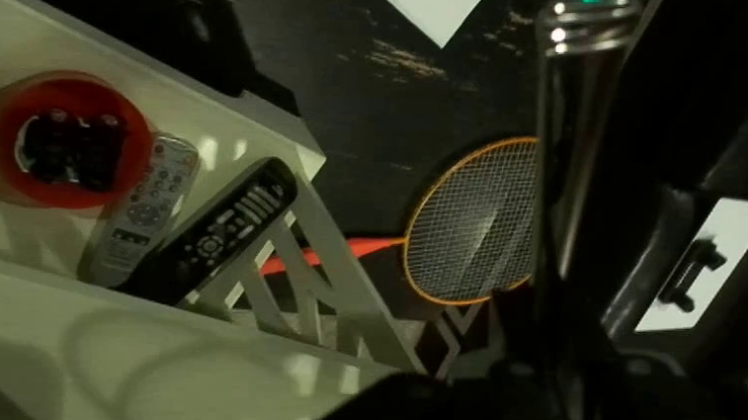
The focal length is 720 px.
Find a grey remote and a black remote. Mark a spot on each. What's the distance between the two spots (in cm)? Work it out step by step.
Grey remote: at (140, 215), depth ≈ 68.3 cm
Black remote: at (175, 270), depth ≈ 73.2 cm
Offset across the image ≈ 5.5 cm
Depth offset = 73.2 − 68.3 = 4.9 cm
Straight-line distance = √(offset across the image² + depth offset²) = √(5.5² + 4.9²) = 7.4 cm
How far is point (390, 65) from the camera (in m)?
0.824
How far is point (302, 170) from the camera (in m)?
0.747
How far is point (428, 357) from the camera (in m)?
1.709
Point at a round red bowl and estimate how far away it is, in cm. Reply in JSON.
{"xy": [74, 94], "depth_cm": 57.1}
